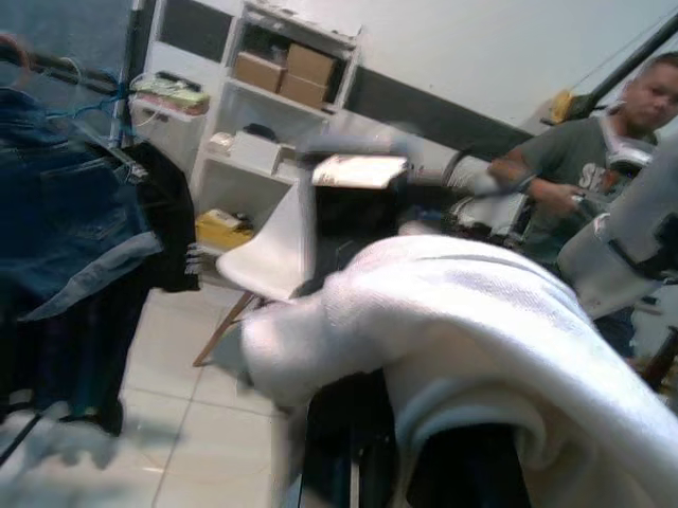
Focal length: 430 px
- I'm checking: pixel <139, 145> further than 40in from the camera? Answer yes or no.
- No
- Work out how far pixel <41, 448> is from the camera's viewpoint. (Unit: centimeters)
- It's 103.6cm away.
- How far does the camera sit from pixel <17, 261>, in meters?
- Close to 0.589m.
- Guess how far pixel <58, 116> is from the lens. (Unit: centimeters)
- 59.0cm.
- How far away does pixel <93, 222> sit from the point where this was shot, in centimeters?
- About 65.6cm.
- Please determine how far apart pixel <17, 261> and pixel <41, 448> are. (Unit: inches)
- Just about 27.6in.
